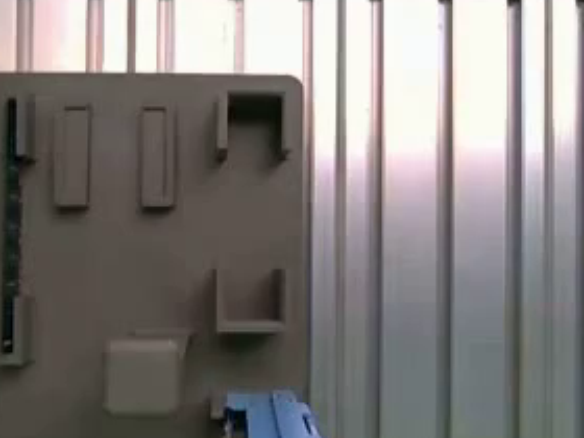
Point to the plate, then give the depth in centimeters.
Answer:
(115, 268), 44.6 centimeters

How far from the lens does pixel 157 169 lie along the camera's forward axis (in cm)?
44.4

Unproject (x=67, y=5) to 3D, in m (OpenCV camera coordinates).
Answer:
(-0.126, -0.120, 0.461)

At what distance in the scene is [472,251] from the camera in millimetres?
473

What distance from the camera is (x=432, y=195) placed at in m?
0.473

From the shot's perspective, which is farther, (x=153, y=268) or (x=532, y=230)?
(x=532, y=230)

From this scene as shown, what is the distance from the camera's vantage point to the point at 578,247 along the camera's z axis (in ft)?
1.568

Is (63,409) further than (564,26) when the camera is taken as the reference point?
No

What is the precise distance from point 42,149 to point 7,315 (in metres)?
0.093

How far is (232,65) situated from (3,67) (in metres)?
0.129

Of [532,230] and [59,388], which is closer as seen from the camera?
[59,388]

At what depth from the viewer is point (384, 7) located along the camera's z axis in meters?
0.478

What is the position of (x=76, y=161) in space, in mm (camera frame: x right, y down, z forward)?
(-117, -31, 442)

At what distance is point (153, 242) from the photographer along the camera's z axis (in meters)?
0.448

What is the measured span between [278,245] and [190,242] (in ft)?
0.157

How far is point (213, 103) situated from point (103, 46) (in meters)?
0.071

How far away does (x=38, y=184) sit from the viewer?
1.461 feet

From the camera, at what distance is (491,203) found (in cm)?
47.6
